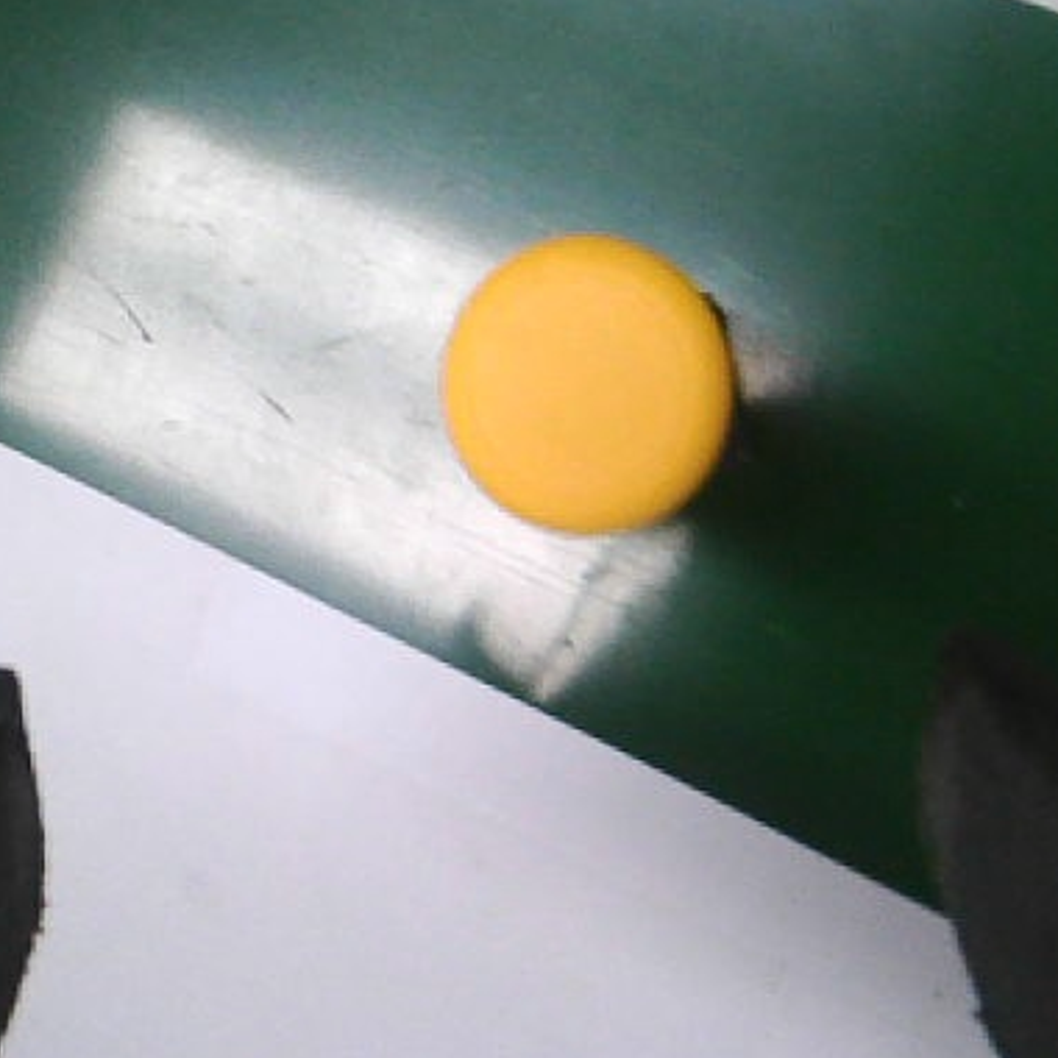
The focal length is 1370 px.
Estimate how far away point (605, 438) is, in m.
0.145
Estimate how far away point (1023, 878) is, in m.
0.099
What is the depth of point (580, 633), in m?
0.247
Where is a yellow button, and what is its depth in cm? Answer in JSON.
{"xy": [591, 377], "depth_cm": 14.5}
